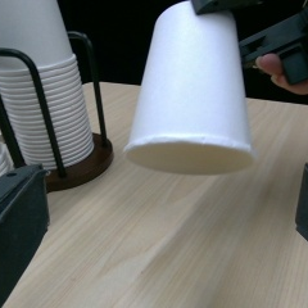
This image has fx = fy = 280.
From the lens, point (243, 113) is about 149mm away.
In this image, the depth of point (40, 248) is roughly 205mm.
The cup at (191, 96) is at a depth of 141mm.
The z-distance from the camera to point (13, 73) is 227mm.
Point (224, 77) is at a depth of 148mm.
